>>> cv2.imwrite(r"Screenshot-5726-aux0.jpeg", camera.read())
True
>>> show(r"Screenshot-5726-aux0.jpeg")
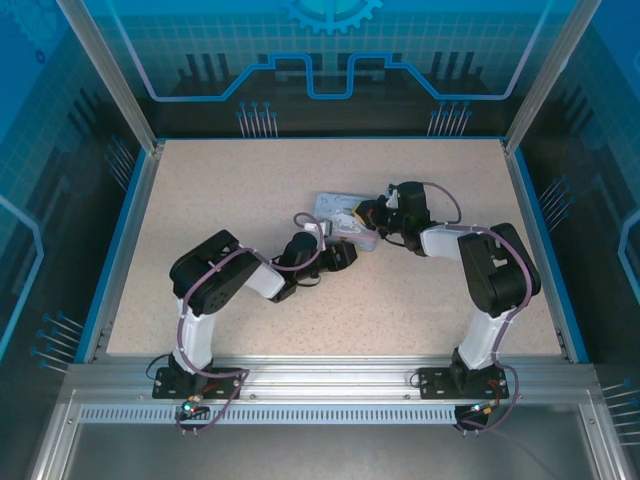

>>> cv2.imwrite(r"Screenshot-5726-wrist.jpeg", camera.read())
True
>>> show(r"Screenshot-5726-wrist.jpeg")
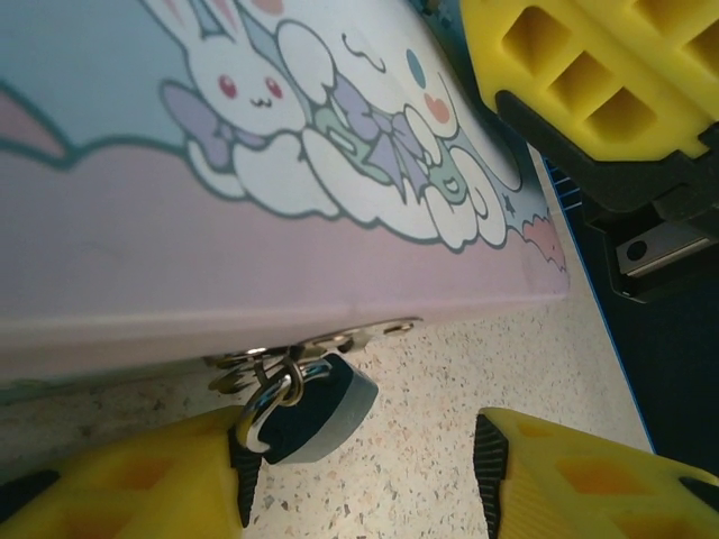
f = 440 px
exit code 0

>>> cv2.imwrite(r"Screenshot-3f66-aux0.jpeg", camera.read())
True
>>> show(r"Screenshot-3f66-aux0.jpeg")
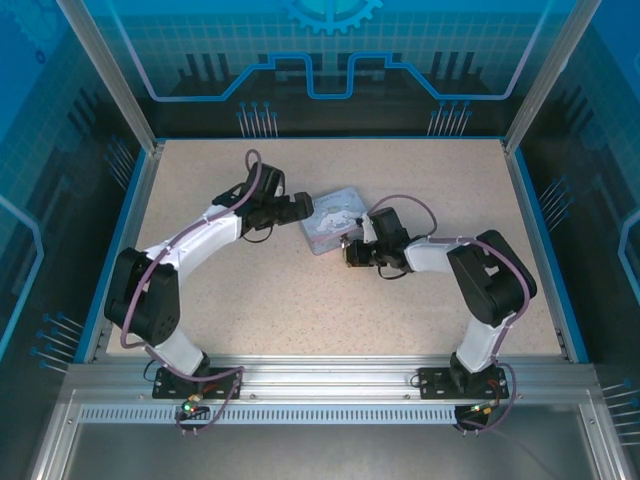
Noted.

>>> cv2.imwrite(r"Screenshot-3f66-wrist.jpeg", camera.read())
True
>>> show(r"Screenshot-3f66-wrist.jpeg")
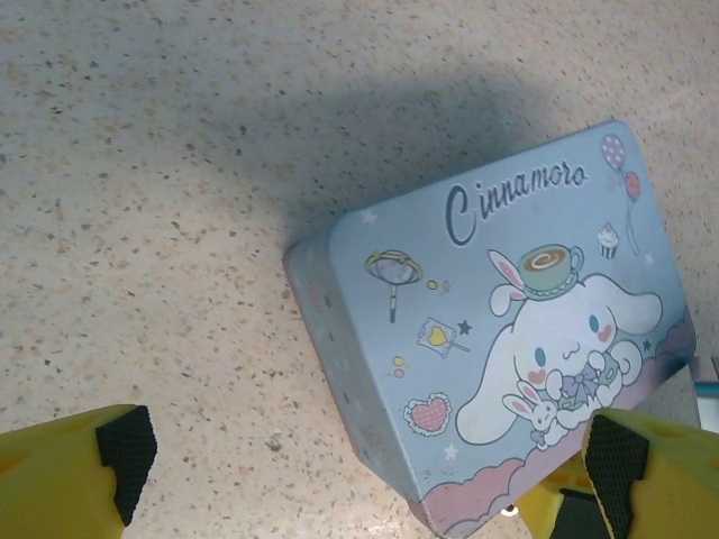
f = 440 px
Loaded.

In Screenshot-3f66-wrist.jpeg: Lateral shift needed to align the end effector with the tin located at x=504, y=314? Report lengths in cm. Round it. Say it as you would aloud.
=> six centimetres right
